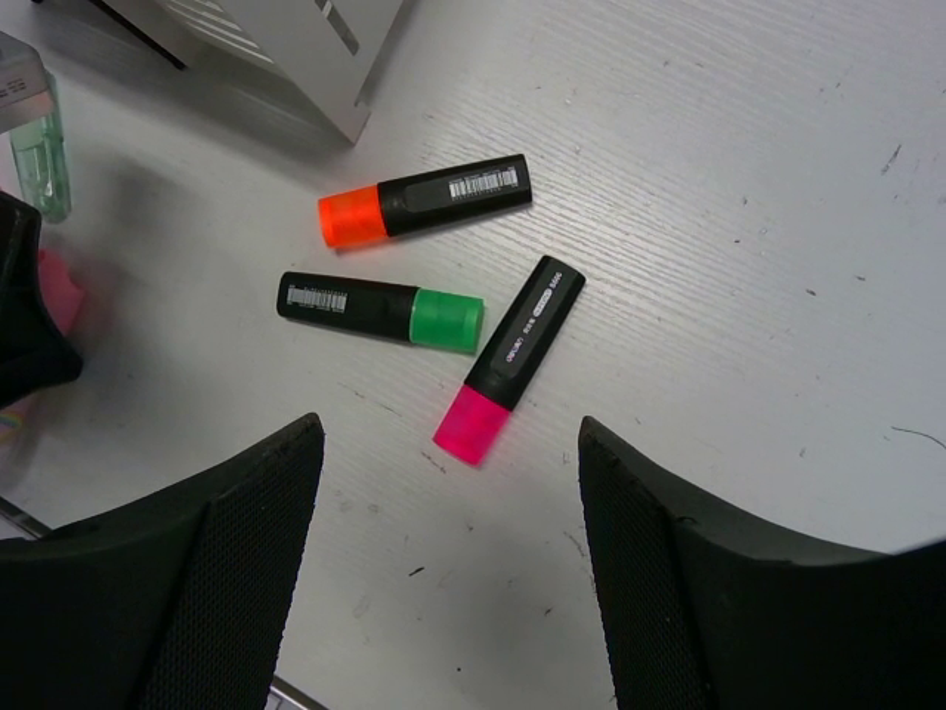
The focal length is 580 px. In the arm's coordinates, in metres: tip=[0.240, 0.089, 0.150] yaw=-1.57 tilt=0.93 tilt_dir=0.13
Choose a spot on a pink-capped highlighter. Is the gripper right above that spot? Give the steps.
Pink-capped highlighter: at (497, 380)
Where the gripper would land: (502, 407)
Gap right in the picture ≈ -0.002 m
Gap up in the picture ≈ 0.012 m
Picture right, in the arm's axes = (cos(yaw), sin(yaw)) = (cos(-1.57), sin(-1.57)) = (0.001, -1.000)
Picture up, in the arm's axes = (-sin(yaw), cos(yaw)) = (1.000, 0.001)
Move = gap right × picture right + gap up × picture up = -0.002 × (0.001, -1.000) + 0.012 × (1.000, 0.001) = (0.012, 0.002) m
New position = tip + move = (0.240, 0.089) + (0.012, 0.002) = (0.252, 0.091) m
Distance to move = √(0.012² + 0.002²) = 0.012 m
Lined up (within 0.02 m)? 0.012 < 0.02, so yes
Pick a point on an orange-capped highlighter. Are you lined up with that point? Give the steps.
Orange-capped highlighter: at (392, 207)
Where the gripper would land: (502, 407)
Gap right in the picture ≈ -0.054 m
Gap up in the picture ≈ 0.095 m
Picture right, in the arm's axes = (cos(yaw), sin(yaw)) = (cos(-1.57), sin(-1.57)) = (0.001, -1.000)
Picture up, in the arm's axes = (-sin(yaw), cos(yaw)) = (1.000, 0.001)
Move = gap right × picture right + gap up × picture up = -0.054 × (0.001, -1.000) + 0.095 × (1.000, 0.001) = (0.095, 0.054) m
New position = tip + move = (0.240, 0.089) + (0.095, 0.054) = (0.335, 0.143) m
Distance to move = √(0.095² + 0.054²) = 0.109 m
Lined up (within 0.02 m)? 0.109 ≥ 0.02, so no
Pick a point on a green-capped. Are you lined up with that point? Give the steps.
Green-capped: at (445, 318)
Where the gripper would land: (502, 407)
Gap right in the picture ≈ -0.027 m
Gap up in the picture ≈ 0.041 m
Picture right, in the arm's axes = (cos(yaw), sin(yaw)) = (cos(-1.57), sin(-1.57)) = (0.001, -1.000)
Picture up, in the arm's axes = (-sin(yaw), cos(yaw)) = (1.000, 0.001)
Move = gap right × picture right + gap up × picture up = -0.027 × (0.001, -1.000) + 0.041 × (1.000, 0.001) = (0.041, 0.027) m
New position = tip + move = (0.240, 0.089) + (0.041, 0.027) = (0.281, 0.116) m
Distance to move = √(0.041² + 0.027²) = 0.049 m
Lined up (within 0.02 m)? 0.049 ≥ 0.02, so no
